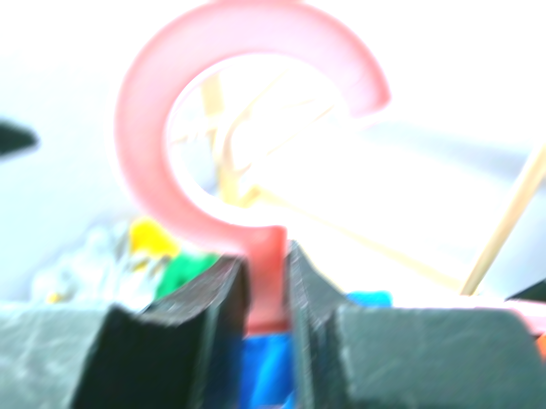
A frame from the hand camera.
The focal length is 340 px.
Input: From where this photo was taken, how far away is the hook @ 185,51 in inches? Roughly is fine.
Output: 3 inches
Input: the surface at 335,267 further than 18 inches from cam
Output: Yes
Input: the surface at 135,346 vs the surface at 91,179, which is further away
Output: The surface at 91,179
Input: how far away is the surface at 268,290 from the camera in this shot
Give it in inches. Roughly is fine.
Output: 5 inches
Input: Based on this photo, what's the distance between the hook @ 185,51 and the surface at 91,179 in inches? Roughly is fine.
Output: 28 inches
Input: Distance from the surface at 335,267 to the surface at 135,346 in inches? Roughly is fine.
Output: 28 inches
